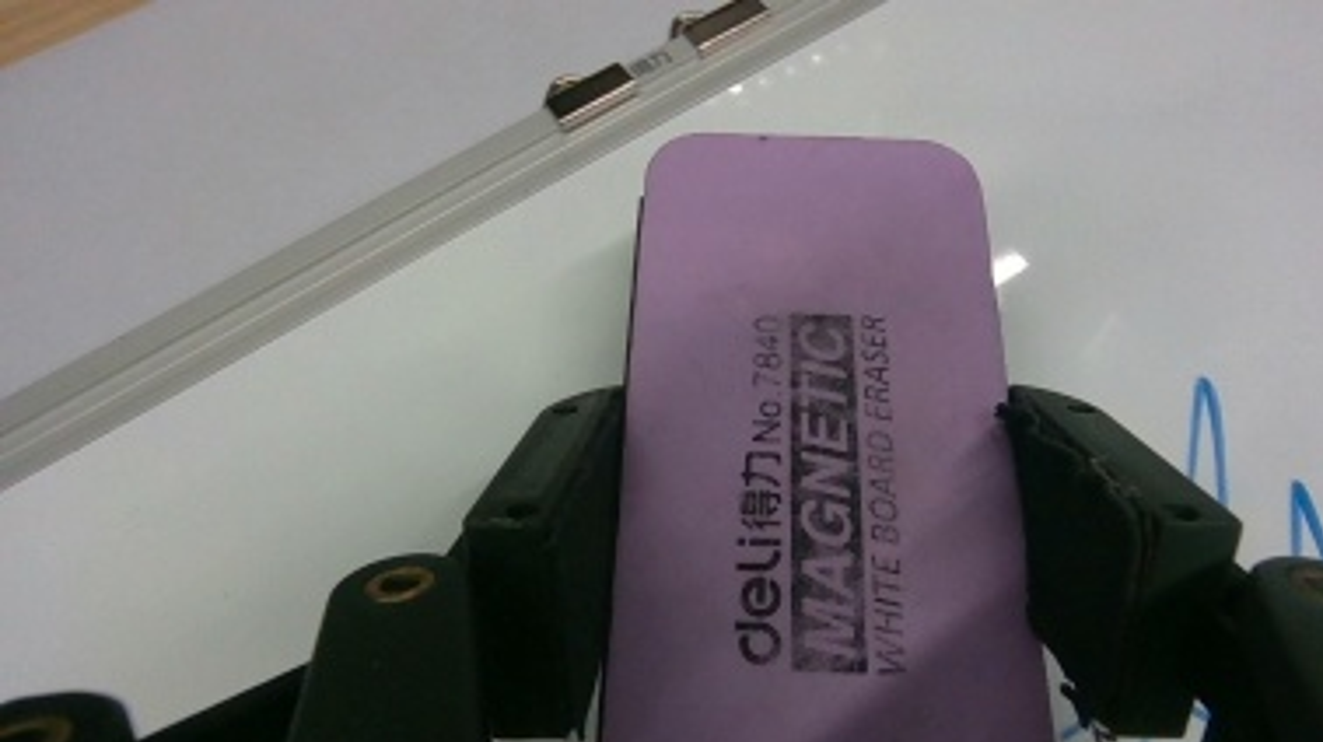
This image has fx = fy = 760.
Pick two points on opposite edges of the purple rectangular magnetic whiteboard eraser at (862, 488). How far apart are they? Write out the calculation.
True size ≈ 4.4 cm
Edge pixels: (624, 488), (1013, 488)
Apparent size = 1013 - 624 = 389 px
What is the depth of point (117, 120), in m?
0.181
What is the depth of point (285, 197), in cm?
16.6
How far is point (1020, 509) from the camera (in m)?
0.085
